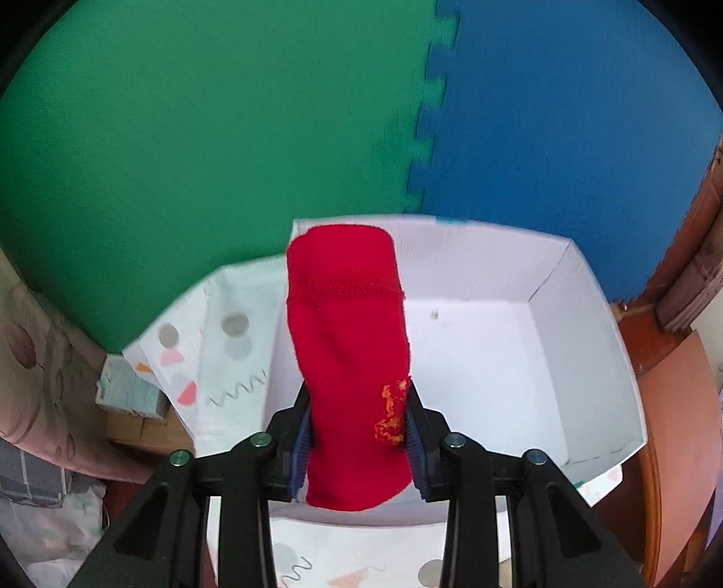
depth reading for point (149, 133) (meters):
0.183
more distant: point (167, 485) or point (504, 389):
point (504, 389)
nearest to cam (point (326, 444)|point (440, 452)):
point (440, 452)
less depth (point (436, 335) vs point (327, 293)):
point (327, 293)
point (327, 293) to point (326, 444) straight line (meters):
0.056
